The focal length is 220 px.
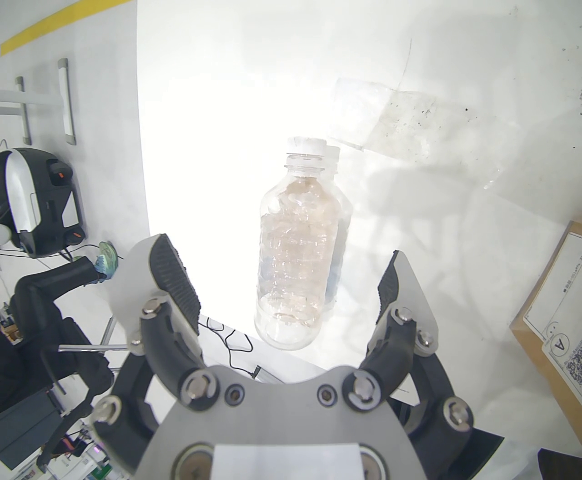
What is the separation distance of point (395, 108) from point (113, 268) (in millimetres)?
1812

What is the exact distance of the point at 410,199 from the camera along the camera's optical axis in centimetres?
17.3

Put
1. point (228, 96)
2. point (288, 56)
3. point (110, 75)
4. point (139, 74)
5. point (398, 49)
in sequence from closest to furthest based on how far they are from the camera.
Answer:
point (398, 49)
point (288, 56)
point (228, 96)
point (139, 74)
point (110, 75)

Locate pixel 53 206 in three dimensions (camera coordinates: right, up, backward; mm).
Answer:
(-1499, 237, -1314)

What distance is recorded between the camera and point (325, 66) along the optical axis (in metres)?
0.167

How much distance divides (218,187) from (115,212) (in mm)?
1447

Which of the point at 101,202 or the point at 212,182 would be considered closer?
the point at 212,182

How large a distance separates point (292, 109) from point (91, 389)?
1652 millimetres

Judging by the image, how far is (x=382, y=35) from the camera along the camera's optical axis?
147mm

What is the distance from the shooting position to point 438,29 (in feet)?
0.437

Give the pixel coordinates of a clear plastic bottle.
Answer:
(298, 246)

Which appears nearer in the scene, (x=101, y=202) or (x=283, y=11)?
(x=283, y=11)

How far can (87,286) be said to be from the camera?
5.677 ft

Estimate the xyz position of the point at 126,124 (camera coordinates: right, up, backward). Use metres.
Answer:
(-0.796, 0.596, -1.049)

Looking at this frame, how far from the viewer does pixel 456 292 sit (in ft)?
0.592

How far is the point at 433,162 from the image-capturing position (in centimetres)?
16.0

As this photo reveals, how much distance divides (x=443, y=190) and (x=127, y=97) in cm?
138.6

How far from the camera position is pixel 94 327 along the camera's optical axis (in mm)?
1916
